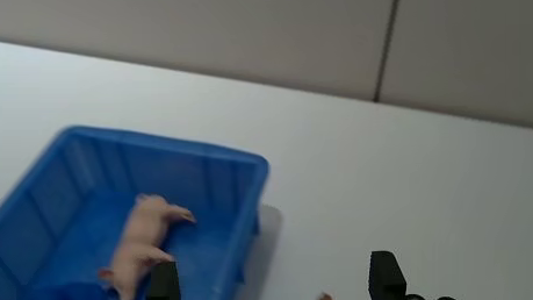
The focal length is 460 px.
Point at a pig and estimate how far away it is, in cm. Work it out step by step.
Location: (139, 252)
Endpoints: (118, 295), (169, 203)
Apparent span = √((169 - 118)² + (295 - 203)²) = 105 px
True span ≈ 8.0 cm
Distance from the camera = focal length · true span / apparent span = 460 · 8.0 / 105 = 35.0 cm
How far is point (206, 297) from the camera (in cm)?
34.6
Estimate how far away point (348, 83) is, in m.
0.506
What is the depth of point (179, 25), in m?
0.522
